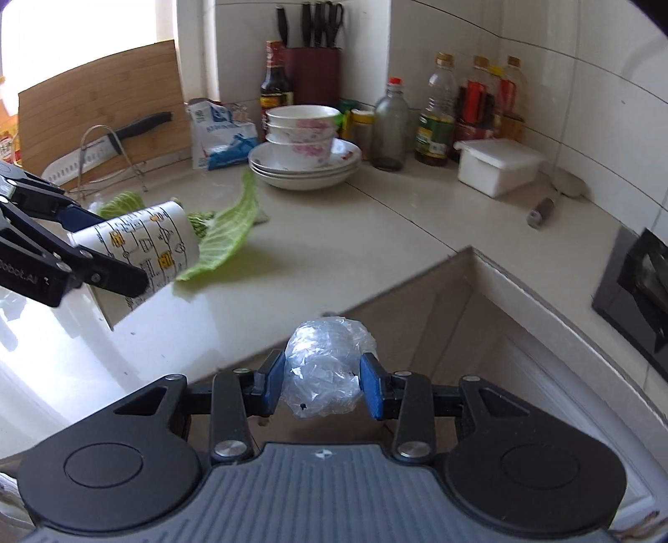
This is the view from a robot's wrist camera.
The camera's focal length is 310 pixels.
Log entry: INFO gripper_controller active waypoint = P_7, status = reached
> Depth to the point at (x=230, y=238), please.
around 34.2 centimeters
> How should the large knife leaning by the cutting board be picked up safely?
By its black handle.
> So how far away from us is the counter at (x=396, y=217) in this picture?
around 41.1 centimeters
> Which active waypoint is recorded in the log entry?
The recorded active waypoint is P_7.
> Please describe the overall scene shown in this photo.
The photo shows a kitchen corner with white wall tiles and a pale countertop holding bottles, dishes, a knife block and a wooden cutting board. In the foreground, a dark gripper holds a crumpled piece of clear plastic. A second gripper on the left holds a white paper cup with a printed design.
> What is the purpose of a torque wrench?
A torque wrench is used to tighten a fastener to a specified torque.
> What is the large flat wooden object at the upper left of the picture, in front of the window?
It is a wooden cutting board.
